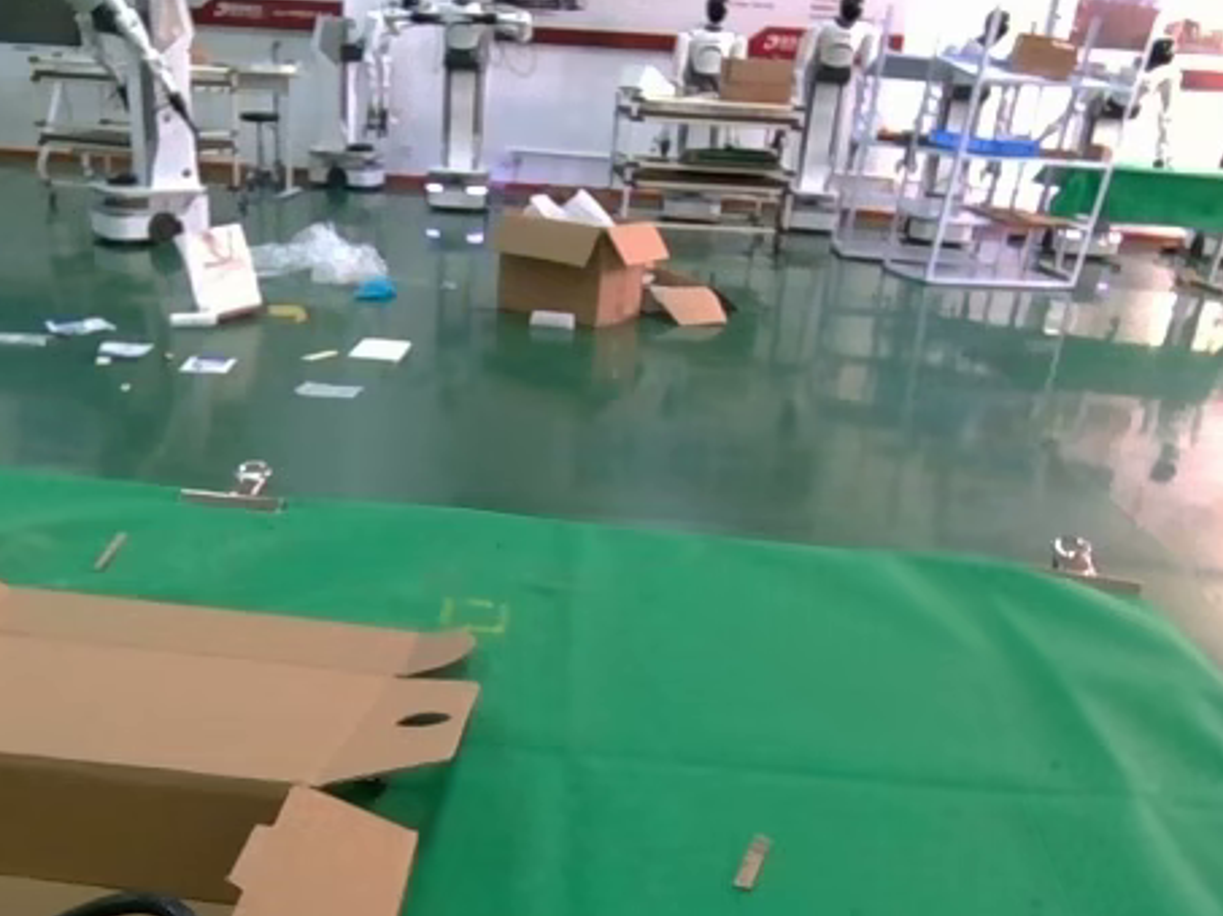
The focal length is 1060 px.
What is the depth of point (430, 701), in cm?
50.0
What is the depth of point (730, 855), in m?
0.451
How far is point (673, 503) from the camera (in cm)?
263.7
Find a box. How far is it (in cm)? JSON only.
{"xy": [562, 266], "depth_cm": 397.4}
